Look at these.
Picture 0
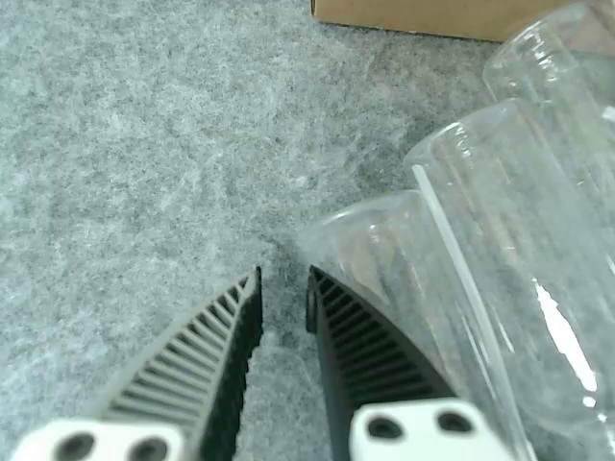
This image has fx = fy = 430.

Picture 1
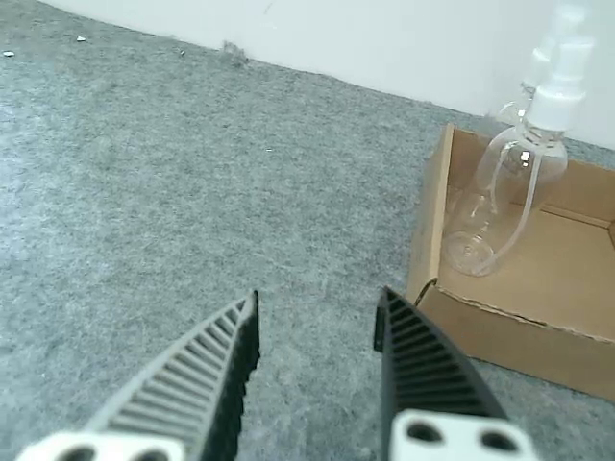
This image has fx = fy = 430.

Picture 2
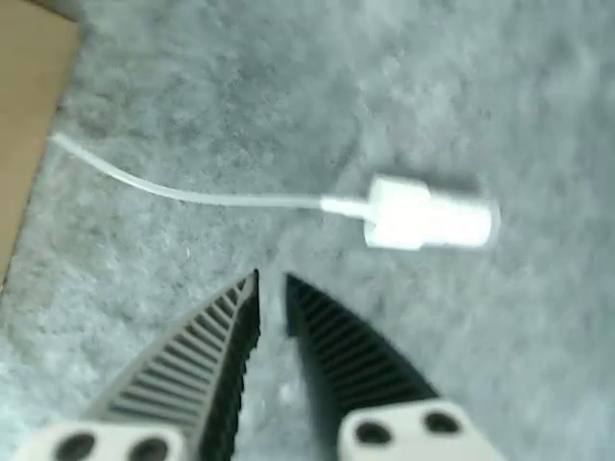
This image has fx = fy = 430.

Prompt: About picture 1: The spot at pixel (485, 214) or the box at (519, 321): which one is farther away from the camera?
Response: the spot at pixel (485, 214)

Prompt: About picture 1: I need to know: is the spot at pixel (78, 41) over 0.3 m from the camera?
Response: yes

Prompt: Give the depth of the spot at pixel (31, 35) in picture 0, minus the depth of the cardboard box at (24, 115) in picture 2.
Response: 0.037 m

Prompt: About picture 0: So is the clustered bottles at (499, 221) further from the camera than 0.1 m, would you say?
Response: yes

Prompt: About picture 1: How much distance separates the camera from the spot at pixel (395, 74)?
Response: approx. 0.461 m

